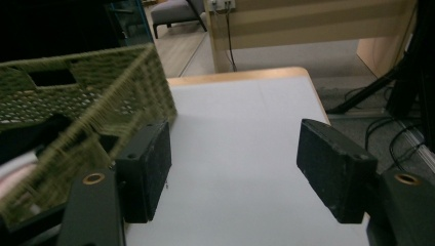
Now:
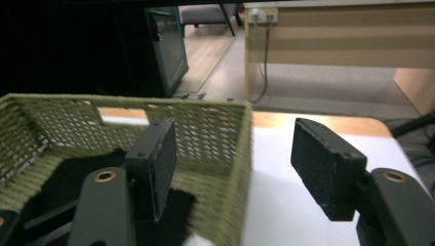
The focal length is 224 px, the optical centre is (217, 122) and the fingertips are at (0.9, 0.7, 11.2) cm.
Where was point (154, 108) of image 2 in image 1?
[76, 64]
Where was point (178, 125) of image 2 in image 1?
[102, 79]
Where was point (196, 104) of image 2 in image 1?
[110, 53]
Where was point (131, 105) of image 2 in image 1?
[55, 64]
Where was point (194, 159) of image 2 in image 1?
[127, 113]
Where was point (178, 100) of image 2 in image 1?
[94, 53]
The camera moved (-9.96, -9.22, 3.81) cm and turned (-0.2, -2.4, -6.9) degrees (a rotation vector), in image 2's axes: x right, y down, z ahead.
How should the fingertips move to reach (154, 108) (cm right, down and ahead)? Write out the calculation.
In image 1: (76, 64)
Lens distortion: small
Corrected for the turn = (76, 64) rotated by (0.2, 2.4, 6.9) degrees = (96, 49)
Parallax in y = 49 - 108 = -59 px
Pixels from centre = 49 - 122 = -73 px
Depth = (focal length · move down - pixels from centre · move ahead) / parallax = (224 · (-9.22) - (-73) · 3.81) / (-59) = (-2065.28 - (-278.13)) / (-59) = -1787.15 / (-59) = 30.3 cm
Right of the camera = (x - centre x) · depth / focal length = (154 - 217) · 30.3 / 224 = -8.5 cm
Down from the camera = (y - centre y) · depth / focal length = (108 - 122) · 30.3 / 224 = -1.9 cm
From the fingertips = (right, down, depth) - fingertips = (-8.5, -1.9, 30.3) - (0.9, 0.7, 11.2) = (-9.4, -2.6, 19.1) cm
Between the fingers? no
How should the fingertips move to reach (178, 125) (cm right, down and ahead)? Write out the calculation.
In image 1: (102, 79)
Lens distortion: small
Corrected for the turn = (102, 79) rotated by (0.2, 2.4, 6.9) degrees = (119, 66)
Parallax in x = 119 - 178 = -59 px
Pixels from centre = 119 - 217 = -98 px
Depth = (focal length · move right - pixels from centre · move ahead) / parallax = (224 · (-9.96) - (-98) · 3.81) / (-59) = (-2231.04 - (-373.38)) / (-59) = -1857.66 / (-59) = 31.5 cm
Right of the camera = (x - centre x) · depth / focal length = (178 - 217) · 31.5 / 224 = -5.5 cm
Down from the camera = (y - centre y) · depth / focal length = (125 - 122) · 31.5 / 224 = 0.4 cm
From the fingertips = (right, down, depth) - fingertips = (-5.5, 0.4, 31.5) - (0.9, 0.7, 11.2) = (-6.4, -0.3, 20.3) cm
Between the fingers? no
